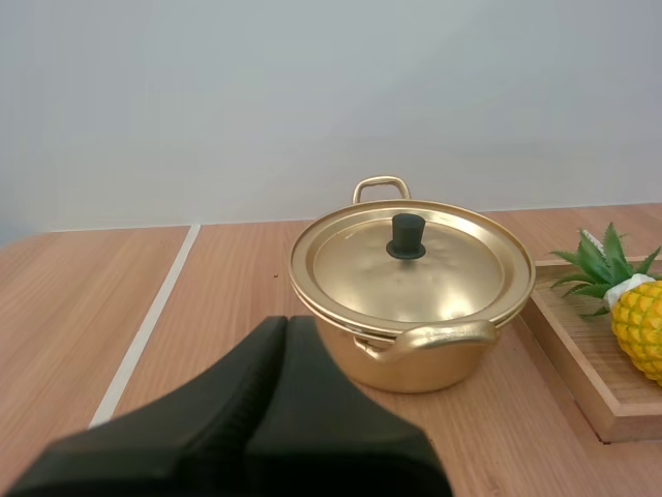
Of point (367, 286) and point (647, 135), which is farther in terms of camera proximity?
point (647, 135)

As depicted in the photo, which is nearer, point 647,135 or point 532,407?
point 532,407

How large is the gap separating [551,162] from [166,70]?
44.0 cm

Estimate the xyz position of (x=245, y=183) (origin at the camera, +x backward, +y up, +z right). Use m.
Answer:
(-0.472, 0.074, -0.109)

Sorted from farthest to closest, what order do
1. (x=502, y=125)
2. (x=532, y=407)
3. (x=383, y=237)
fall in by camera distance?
(x=502, y=125) > (x=383, y=237) > (x=532, y=407)

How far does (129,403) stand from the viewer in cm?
27.3

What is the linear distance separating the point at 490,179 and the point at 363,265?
0.276 meters

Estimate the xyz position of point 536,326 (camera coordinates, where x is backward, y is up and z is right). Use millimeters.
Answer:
(-315, -63, 156)

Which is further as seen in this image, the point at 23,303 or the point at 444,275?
the point at 23,303

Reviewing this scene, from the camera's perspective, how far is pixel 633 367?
27.7 centimetres

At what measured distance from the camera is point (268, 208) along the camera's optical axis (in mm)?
490

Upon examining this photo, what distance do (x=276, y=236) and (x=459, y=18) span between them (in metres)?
0.296

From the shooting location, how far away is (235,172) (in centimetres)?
46.4

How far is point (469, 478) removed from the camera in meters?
0.224

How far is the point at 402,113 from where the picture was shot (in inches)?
17.22

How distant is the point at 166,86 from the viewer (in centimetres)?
41.2

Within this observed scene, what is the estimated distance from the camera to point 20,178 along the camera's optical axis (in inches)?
17.97

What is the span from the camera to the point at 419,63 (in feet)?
1.348

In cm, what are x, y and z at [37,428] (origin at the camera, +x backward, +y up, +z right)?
(-25.9, -11.7, -19.5)

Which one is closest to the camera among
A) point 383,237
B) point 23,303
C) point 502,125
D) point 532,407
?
point 532,407

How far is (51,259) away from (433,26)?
1.554 ft

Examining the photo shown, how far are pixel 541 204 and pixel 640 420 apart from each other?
32.2 centimetres

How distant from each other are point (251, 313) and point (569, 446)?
0.252 meters
